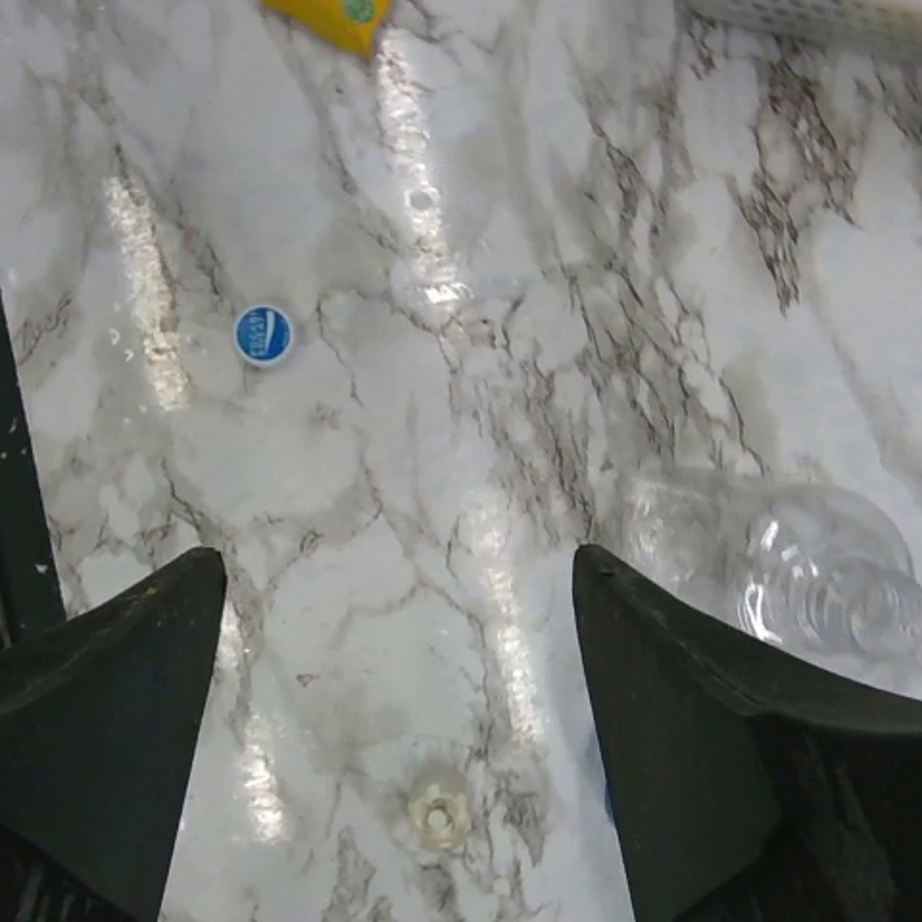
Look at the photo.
Prompt: How far forward of the tool tip is the bottle, along the tool axis?
Response: 4.2 cm

Prompt: Estimate the left/right move needed to align the gripper with the yellow candy packet.
Response: 3.2 cm left

